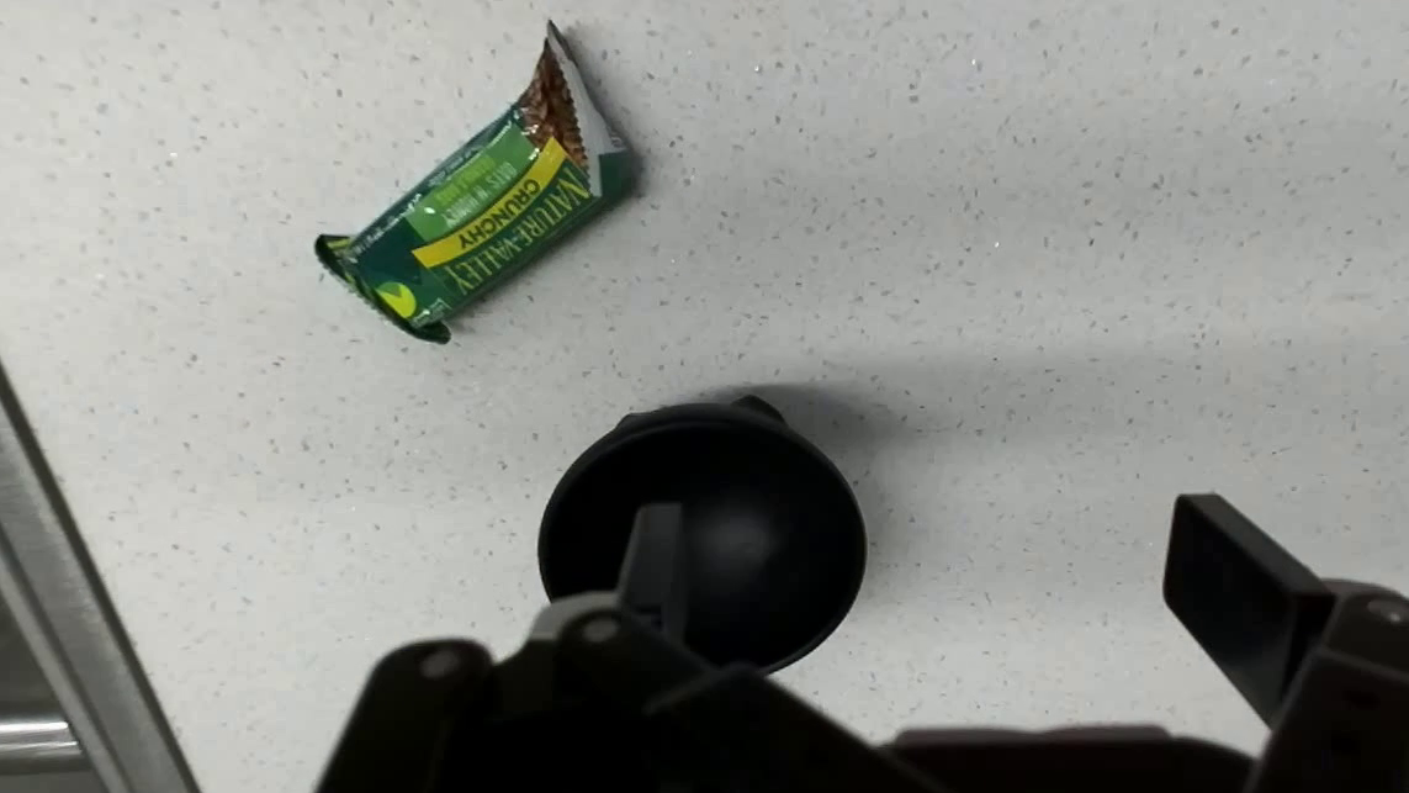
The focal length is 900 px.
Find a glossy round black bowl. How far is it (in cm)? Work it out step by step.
Position in the image: (714, 458)
Opposite edges: (572, 465), (861, 580)
Apparent size = √((861 − 572)² + (580 − 465)²) = 311 px
Physical size ≈ 11.8 cm
Distance from the camera = focal length × physical size ÷ apparent size = 900 × 11.8 ÷ 311 = 34.1 cm
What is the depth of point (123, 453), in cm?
37.2
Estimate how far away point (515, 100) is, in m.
0.31
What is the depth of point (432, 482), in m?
0.39
